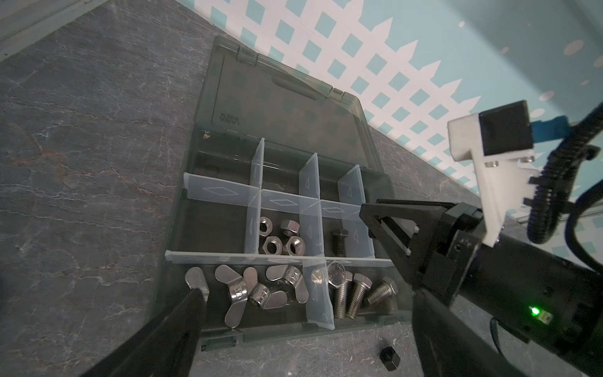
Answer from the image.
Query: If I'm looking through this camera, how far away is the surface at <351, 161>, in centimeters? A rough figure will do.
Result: Roughly 39 centimeters.
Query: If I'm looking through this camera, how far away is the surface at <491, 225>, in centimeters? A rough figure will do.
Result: Roughly 15 centimeters.
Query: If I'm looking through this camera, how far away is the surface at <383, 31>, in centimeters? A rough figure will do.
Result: Roughly 37 centimeters.
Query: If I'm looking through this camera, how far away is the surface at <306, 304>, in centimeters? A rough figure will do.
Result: Roughly 25 centimeters.
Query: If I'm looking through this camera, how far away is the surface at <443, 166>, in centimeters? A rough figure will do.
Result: Roughly 59 centimeters.
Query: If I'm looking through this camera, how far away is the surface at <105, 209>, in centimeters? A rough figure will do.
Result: Roughly 20 centimeters.
